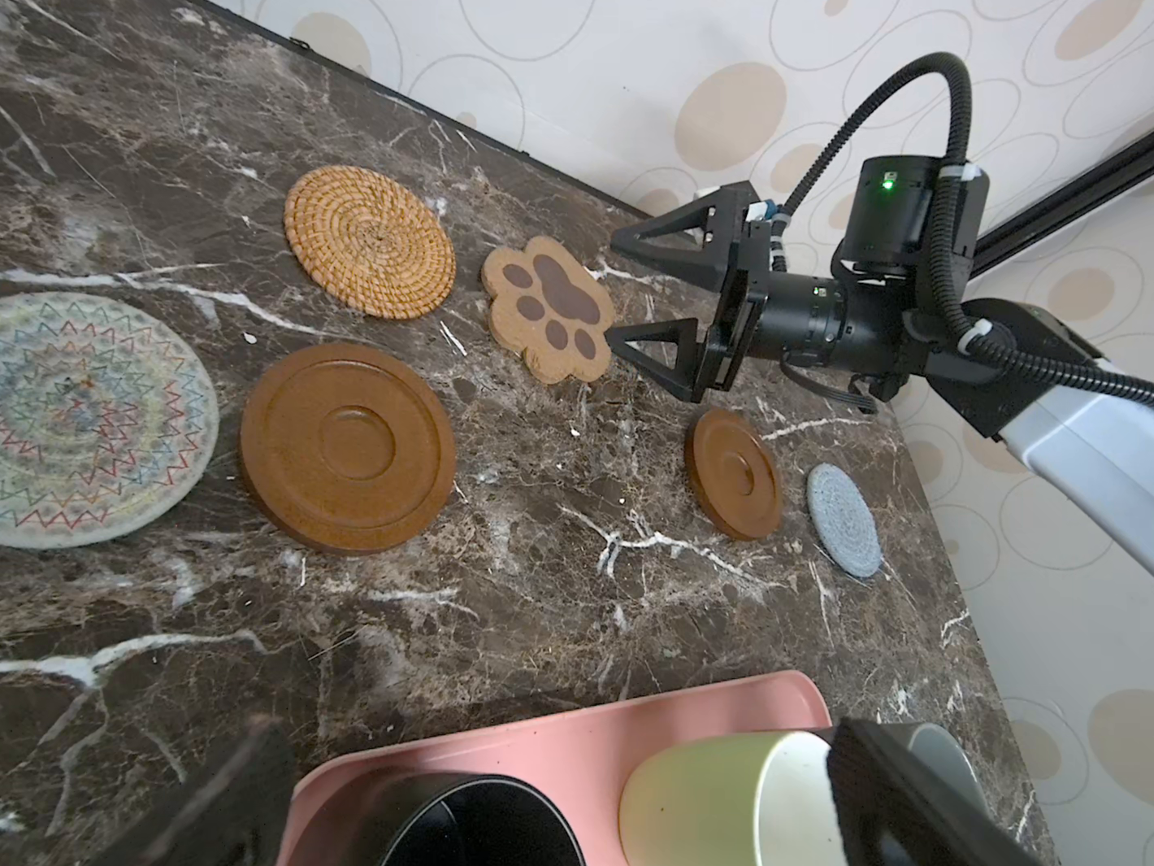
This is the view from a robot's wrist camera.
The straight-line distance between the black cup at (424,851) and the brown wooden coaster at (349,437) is 18.5 centimeters.
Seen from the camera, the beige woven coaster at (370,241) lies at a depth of 34.6 centimeters.
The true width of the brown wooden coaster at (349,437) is 10.7 centimeters.
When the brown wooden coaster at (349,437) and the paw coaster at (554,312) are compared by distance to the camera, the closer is the brown wooden coaster.
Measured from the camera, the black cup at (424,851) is 24.0 centimeters away.
